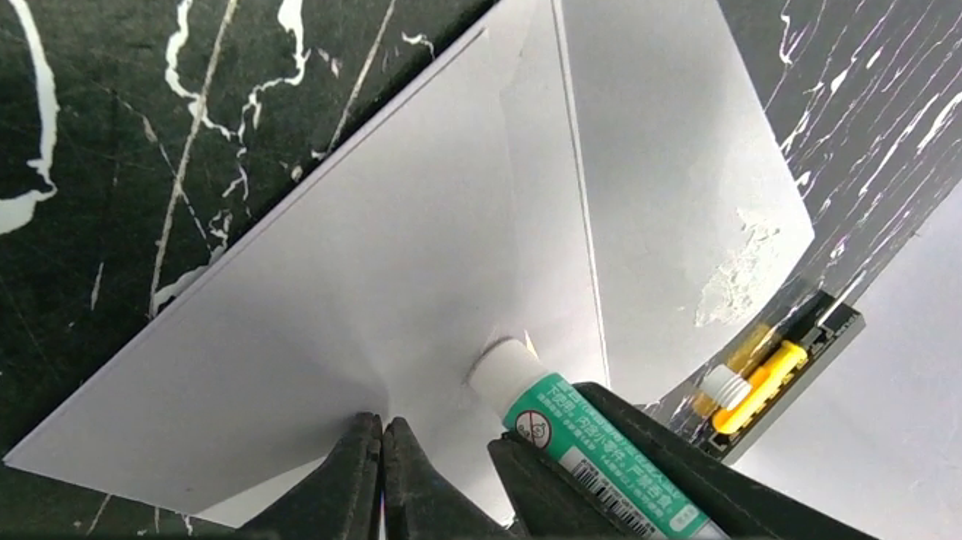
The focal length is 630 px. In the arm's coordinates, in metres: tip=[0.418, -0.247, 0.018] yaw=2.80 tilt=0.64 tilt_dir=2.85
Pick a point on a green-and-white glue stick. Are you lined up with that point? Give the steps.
Green-and-white glue stick: pixel (543, 409)
Going straight down, the gripper lands at: (374, 416)
Error right in the image ≈ 0.033 m
Error up in the image ≈ 0.000 m
Image right, in the arm's axes = (cos(yaw), sin(yaw)) = (cos(2.80), sin(2.80)) = (-0.942, 0.335)
Image up, in the arm's axes = (-sin(yaw), cos(yaw)) = (-0.335, -0.942)
Move = error right · image right + error up · image up = 0.033 · (-0.942, 0.335) + 0.000 · (-0.335, -0.942) = (-0.031, 0.011) m
Target = tip + move = (0.418, -0.247) + (-0.031, 0.011) = (0.387, -0.236) m
Length of the move = √((-0.031)² + 0.011²) = 0.033 m
Lined up (within 0.02 m)? 0.033 ≥ 0.02, so no
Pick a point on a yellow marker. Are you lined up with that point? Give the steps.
Yellow marker: pixel (789, 358)
Going straight down, the gripper lands at: (374, 416)
Error right in the image ≈ 0.360 m
Error up in the image ≈ -0.222 m, after correcting for the viewing angle (in raw pixels, the point is above the landing spot)
Image right, in the arm's axes = (cos(yaw), sin(yaw)) = (cos(2.80), sin(2.80)) = (-0.942, 0.335)
Image up, in the arm's axes = (-sin(yaw), cos(yaw)) = (-0.335, -0.942)
Move = error right · image right + error up · image up = 0.360 · (-0.942, 0.335) + (-0.222) · (-0.335, -0.942) = (-0.265, 0.330) m
Target = tip + move = (0.418, -0.247) + (-0.265, 0.330) = (0.153, 0.083) m
Length of the move = √((-0.265)² + 0.330²) = 0.423 m
Lined up (within 0.02 m)? 0.423 ≥ 0.02, so no
